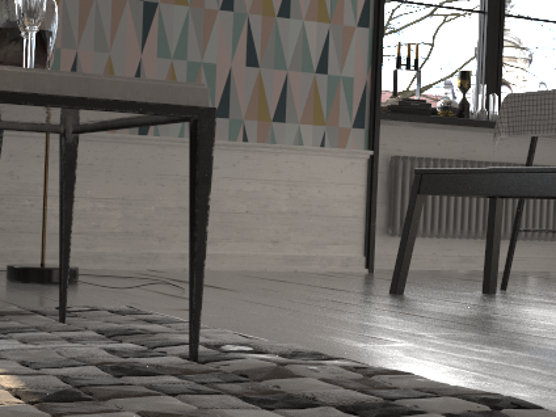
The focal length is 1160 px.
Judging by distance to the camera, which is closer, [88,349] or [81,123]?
[88,349]

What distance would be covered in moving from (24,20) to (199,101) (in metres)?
0.43

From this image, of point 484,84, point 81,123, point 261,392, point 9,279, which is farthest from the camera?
point 484,84

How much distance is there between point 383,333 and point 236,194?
102 inches

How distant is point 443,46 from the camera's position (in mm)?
44622

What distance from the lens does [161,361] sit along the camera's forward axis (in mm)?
2009

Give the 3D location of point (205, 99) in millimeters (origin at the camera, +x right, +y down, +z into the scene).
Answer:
(-127, -191, 2020)

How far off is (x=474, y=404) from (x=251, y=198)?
3.80m

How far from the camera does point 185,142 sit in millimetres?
5225

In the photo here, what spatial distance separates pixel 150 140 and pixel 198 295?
10.5 ft

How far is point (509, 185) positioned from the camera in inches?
149

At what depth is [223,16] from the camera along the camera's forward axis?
5.34 meters

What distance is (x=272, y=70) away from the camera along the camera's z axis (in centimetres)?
547

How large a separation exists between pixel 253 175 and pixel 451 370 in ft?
10.7

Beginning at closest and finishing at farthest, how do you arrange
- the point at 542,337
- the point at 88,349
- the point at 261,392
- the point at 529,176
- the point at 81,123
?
1. the point at 261,392
2. the point at 88,349
3. the point at 81,123
4. the point at 542,337
5. the point at 529,176

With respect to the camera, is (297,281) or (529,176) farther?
(297,281)

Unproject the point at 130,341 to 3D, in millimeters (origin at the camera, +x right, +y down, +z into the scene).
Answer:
(-295, 266, 2296)

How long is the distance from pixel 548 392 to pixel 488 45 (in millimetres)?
4532

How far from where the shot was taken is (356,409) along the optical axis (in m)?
1.60

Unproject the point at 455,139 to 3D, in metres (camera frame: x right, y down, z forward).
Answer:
(0.95, -0.37, 6.37)

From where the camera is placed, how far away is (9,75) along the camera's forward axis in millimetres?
1845

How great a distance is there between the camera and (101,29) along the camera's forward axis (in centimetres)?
504

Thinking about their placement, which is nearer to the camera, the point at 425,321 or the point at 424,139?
the point at 425,321
